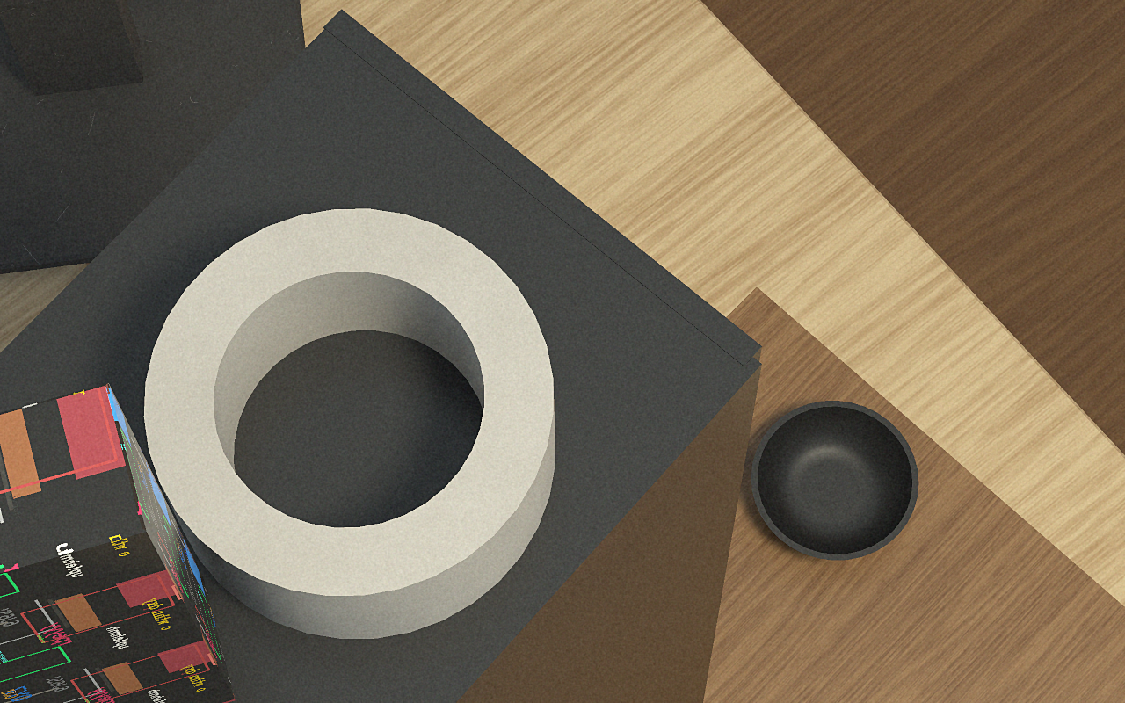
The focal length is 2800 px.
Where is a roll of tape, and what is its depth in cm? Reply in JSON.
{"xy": [306, 304], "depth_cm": 81.3}
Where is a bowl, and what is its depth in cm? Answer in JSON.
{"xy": [835, 480], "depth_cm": 134.1}
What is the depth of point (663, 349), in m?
0.839
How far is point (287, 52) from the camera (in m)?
1.415
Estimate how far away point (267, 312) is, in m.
0.802
